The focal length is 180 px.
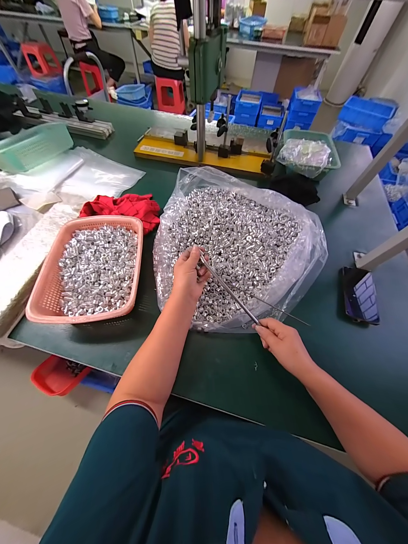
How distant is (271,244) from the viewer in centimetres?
48.2

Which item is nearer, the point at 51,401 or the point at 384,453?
the point at 384,453

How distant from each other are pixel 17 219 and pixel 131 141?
0.605 m

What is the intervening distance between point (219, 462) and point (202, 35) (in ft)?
2.817

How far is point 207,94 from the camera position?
0.549 metres

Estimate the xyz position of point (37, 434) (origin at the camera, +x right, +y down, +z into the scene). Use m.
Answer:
(-1.019, 0.996, 1.095)

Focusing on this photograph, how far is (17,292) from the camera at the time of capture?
422 millimetres

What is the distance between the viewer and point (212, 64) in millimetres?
520

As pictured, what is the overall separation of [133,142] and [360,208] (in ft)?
3.349

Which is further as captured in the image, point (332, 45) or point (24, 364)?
point (332, 45)

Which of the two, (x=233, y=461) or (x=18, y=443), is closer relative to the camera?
(x=233, y=461)

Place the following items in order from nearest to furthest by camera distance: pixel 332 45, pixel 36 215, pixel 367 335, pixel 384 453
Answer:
pixel 384 453 → pixel 367 335 → pixel 36 215 → pixel 332 45

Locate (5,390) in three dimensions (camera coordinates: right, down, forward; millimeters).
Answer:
(-1121, 669, 1010)

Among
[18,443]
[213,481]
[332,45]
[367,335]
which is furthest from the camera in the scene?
[332,45]

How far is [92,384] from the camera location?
901mm

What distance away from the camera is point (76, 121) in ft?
2.762

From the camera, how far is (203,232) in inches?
20.72

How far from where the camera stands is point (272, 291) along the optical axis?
17.57 inches

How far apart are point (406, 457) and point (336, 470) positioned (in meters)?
0.150

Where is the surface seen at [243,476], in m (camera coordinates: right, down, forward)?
(0.043, 0.224, 0.196)

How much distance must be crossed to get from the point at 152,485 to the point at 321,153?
92.2cm

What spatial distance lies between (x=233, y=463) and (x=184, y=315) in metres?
0.218

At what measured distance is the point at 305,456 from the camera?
0.808 feet
